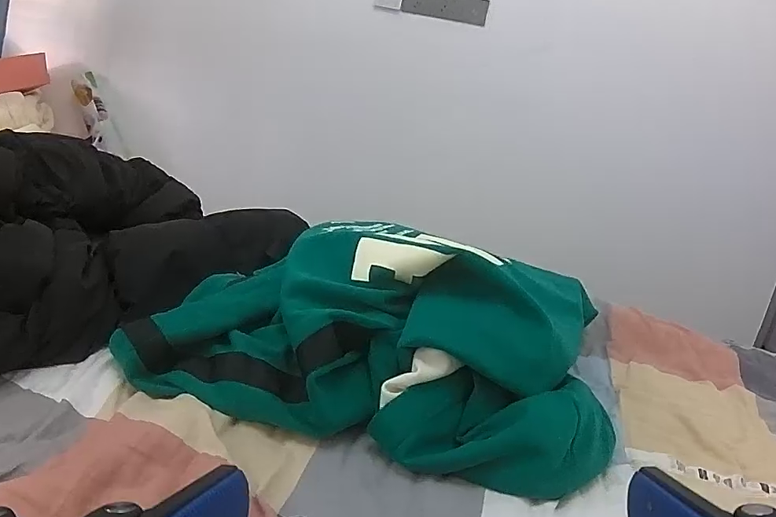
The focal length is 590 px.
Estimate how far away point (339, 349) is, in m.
0.524
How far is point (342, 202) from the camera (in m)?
1.818
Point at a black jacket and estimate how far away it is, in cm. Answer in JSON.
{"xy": [6, 251], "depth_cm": 48.2}
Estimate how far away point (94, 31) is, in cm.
154.0
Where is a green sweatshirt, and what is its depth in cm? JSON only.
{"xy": [439, 343], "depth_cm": 53.9}
